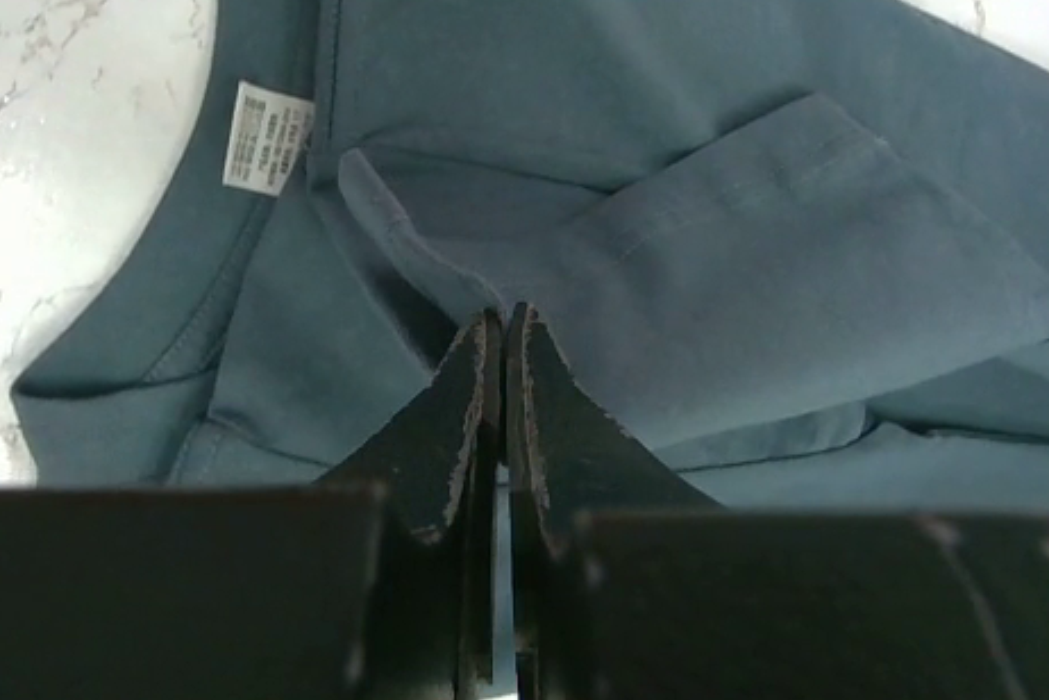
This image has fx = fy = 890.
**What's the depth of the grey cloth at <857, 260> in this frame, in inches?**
10 inches

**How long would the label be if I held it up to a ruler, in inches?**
1 inch

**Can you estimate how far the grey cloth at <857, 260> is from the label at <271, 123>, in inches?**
7 inches

